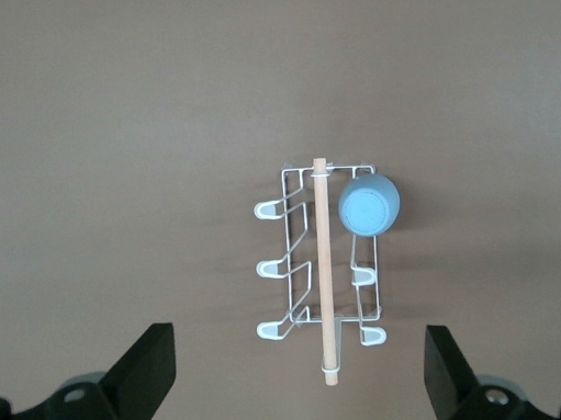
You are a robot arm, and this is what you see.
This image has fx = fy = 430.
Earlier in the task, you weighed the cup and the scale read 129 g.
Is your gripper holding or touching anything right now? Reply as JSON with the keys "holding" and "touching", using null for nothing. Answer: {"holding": null, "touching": null}
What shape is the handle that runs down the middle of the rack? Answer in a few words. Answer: A long, straight rod
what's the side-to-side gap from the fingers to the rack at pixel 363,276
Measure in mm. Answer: 52 mm right.
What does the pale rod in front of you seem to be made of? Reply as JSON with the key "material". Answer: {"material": "wood"}
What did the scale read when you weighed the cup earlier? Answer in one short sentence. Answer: The scale read 129 g.
